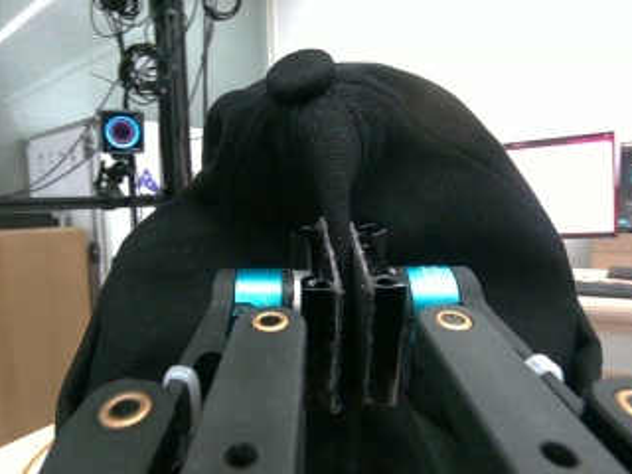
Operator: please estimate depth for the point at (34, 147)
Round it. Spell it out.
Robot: Two hundred forty-eight centimetres
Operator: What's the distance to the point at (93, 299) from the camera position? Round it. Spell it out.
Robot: Two hundred seven centimetres
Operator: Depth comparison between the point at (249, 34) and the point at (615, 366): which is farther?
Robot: The point at (249, 34)
